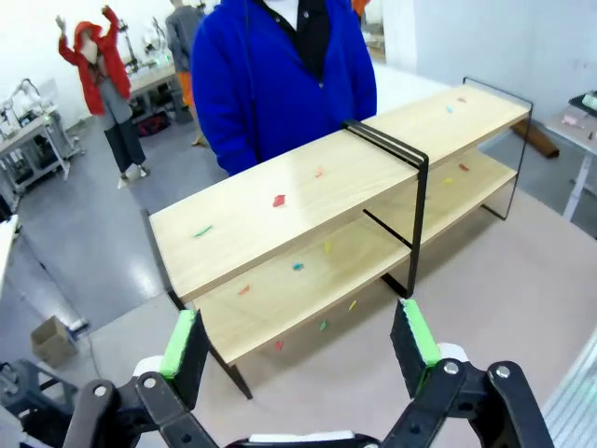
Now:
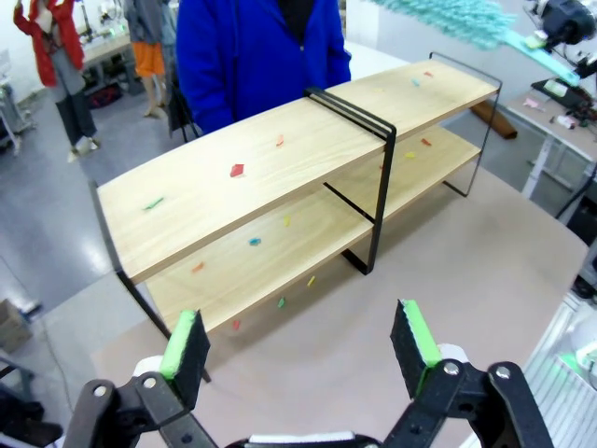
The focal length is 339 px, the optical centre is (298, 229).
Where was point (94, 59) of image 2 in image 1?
[141, 88]
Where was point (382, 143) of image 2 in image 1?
[416, 171]
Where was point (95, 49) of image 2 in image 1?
[141, 78]
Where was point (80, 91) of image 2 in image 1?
[128, 119]
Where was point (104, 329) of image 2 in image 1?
[151, 349]
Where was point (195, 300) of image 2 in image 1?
[240, 321]
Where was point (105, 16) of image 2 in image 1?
[150, 46]
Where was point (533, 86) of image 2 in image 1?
[570, 102]
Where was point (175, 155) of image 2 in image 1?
[222, 187]
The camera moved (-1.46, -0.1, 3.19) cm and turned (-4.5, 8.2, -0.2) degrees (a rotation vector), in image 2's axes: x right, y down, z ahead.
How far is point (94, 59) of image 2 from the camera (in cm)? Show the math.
Same point in image 1: (141, 88)
Lens distortion: too large to triangulate
Depth ~ 243.9 cm
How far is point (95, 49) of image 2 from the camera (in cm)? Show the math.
Same point in image 1: (141, 78)
Lens distortion: too large to triangulate
Depth ~ 267.0 cm
